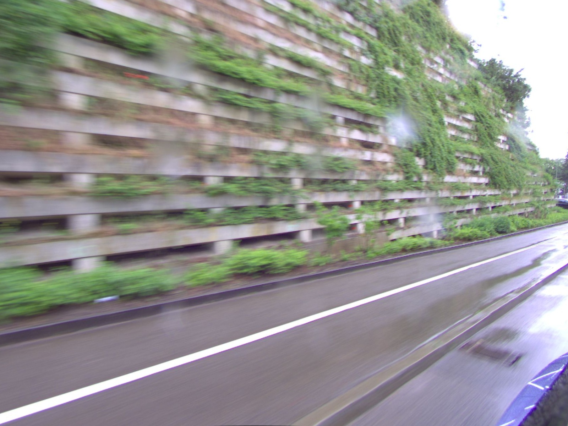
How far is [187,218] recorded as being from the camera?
6.25 m

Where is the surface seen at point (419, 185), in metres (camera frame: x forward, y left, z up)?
(12.87, -4.76, 0.94)

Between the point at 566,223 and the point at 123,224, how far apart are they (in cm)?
2707

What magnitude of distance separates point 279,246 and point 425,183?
7.89 meters

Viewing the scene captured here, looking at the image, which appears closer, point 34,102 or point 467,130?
point 34,102

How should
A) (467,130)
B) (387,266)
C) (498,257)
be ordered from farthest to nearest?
(467,130) → (498,257) → (387,266)

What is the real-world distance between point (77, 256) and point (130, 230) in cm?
85

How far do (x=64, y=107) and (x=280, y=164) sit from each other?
4.28m

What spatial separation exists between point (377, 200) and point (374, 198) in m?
0.32

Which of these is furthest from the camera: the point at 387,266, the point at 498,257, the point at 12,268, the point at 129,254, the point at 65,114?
the point at 498,257

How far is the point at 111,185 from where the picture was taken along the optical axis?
505 cm

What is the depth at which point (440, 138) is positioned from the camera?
14.5 m

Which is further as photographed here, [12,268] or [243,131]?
[243,131]

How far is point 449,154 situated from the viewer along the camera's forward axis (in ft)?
50.1

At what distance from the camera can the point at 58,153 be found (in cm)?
473

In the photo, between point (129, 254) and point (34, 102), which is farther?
point (129, 254)

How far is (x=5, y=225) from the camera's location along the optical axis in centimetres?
452

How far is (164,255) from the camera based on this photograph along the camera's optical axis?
592 cm

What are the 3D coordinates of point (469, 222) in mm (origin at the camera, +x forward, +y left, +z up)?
(14325, -7155, -364)

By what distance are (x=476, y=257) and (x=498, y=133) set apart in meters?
15.5

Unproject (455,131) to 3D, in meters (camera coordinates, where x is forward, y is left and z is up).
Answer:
(17.88, -8.31, 3.83)

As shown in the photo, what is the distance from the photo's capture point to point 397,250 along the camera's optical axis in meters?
9.43

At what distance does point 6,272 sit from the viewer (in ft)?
13.4
